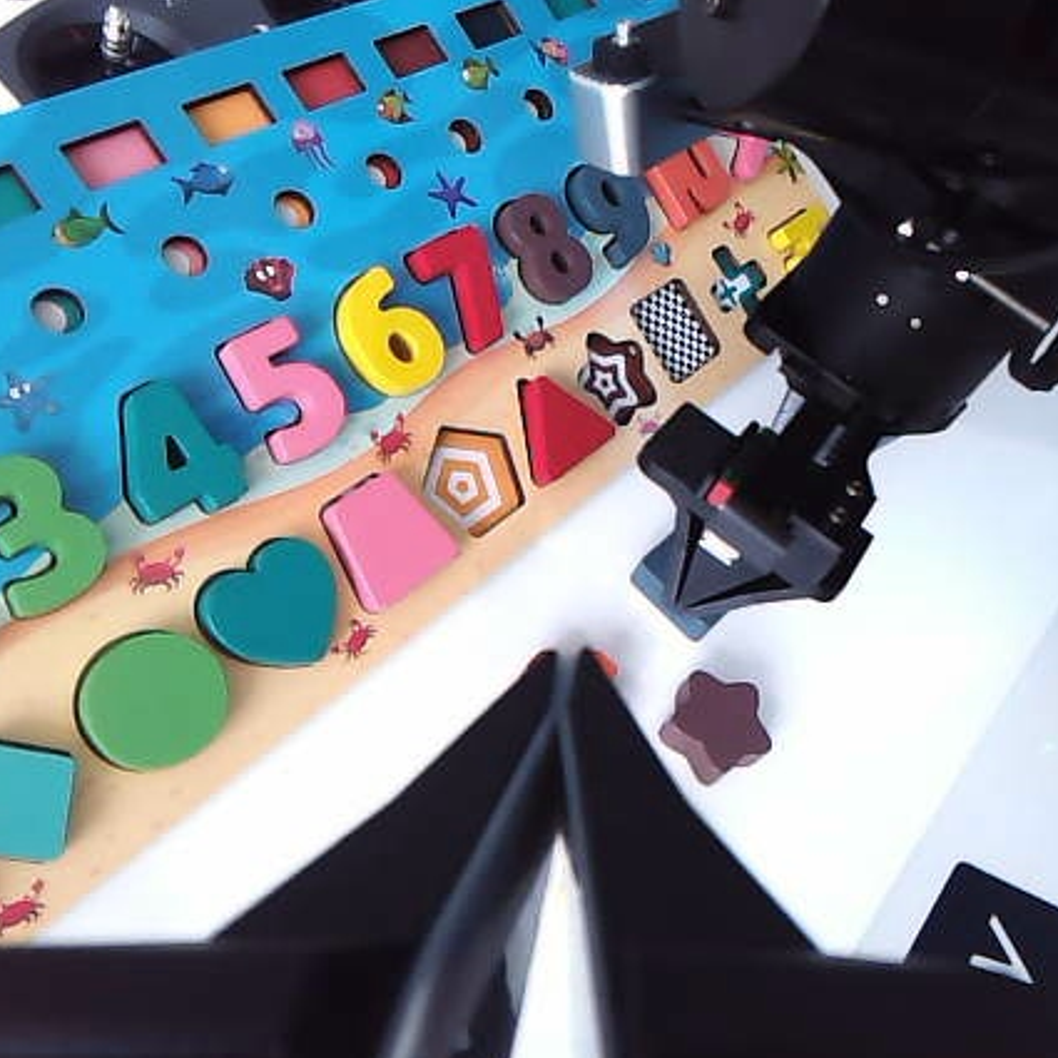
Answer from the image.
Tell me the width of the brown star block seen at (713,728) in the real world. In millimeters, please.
roughly 35 millimeters

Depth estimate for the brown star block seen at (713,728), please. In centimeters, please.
roughly 36.2 centimeters

